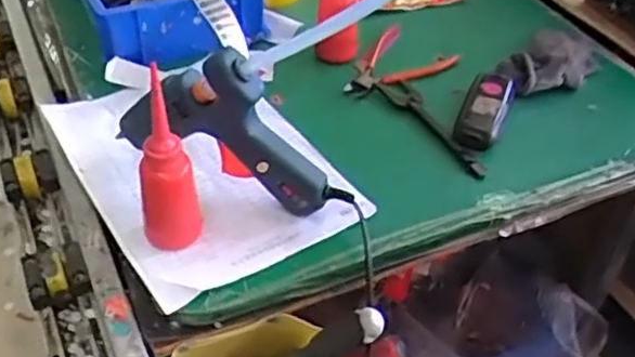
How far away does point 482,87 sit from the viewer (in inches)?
29.36

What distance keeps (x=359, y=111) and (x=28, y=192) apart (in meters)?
0.357

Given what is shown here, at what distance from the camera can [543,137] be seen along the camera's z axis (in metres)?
0.708

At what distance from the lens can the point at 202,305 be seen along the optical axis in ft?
1.824

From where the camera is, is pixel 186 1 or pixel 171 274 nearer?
pixel 171 274

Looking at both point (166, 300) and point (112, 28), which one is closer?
point (166, 300)

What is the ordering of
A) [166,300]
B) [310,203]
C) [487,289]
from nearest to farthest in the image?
[166,300] → [310,203] → [487,289]

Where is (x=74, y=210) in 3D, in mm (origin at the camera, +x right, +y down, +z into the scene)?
(-232, 30, 670)

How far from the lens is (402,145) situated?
716mm

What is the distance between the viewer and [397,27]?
843 mm

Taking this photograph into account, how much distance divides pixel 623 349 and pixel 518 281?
24.4 centimetres

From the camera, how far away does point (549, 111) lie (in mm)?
749

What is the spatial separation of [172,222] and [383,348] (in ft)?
0.663

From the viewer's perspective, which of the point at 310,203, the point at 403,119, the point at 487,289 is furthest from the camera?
the point at 487,289

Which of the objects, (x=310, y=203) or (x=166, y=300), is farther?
(x=310, y=203)

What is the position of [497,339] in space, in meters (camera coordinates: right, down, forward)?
(0.236, 0.210, 0.915)

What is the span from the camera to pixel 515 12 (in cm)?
92.8

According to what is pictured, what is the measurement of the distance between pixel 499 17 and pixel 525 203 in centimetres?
36.6

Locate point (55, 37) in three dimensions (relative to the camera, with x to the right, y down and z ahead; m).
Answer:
(-0.323, -0.174, 0.868)

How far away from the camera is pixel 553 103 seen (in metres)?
0.760

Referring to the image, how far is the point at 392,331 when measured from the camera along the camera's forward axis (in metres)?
0.936

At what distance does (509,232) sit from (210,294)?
28.8 centimetres

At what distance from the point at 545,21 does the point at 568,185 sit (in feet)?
1.190
